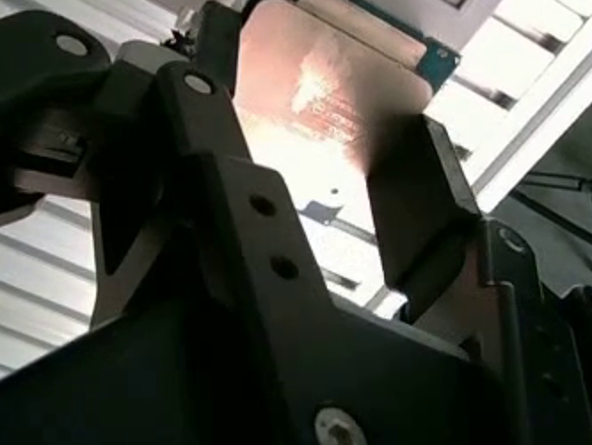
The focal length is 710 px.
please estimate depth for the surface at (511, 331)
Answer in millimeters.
94 millimeters

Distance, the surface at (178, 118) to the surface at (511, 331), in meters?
0.052 meters

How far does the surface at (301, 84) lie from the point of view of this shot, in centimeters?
14.3 centimeters

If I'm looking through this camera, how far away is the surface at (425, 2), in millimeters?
348 millimeters

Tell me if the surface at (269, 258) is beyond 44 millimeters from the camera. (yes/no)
yes

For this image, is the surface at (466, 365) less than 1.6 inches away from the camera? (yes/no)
no

